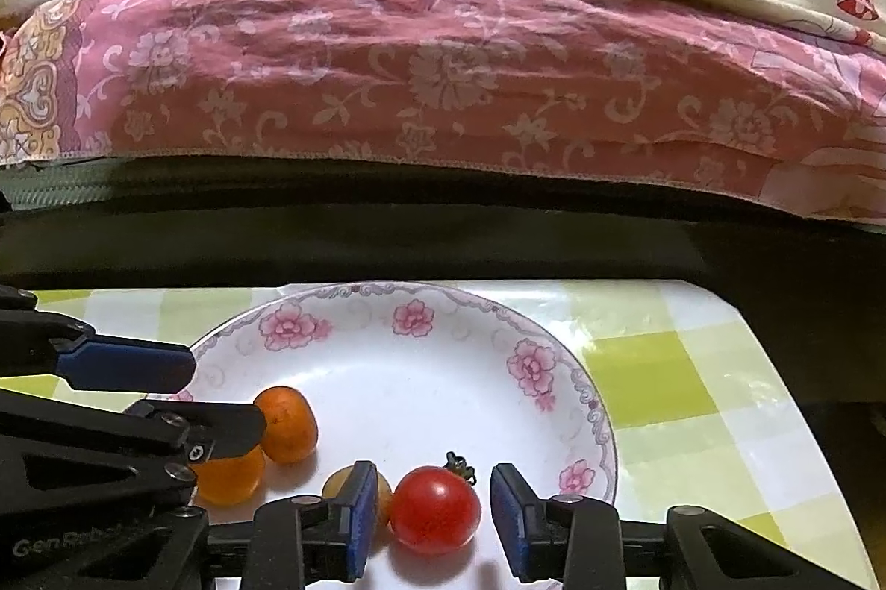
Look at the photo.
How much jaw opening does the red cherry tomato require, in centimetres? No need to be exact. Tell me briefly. Just about 3 centimetres.
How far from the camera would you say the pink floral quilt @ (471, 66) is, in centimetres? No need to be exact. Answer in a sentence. It's about 25 centimetres away.
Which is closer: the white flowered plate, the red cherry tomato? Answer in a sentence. The nearer one is the red cherry tomato.
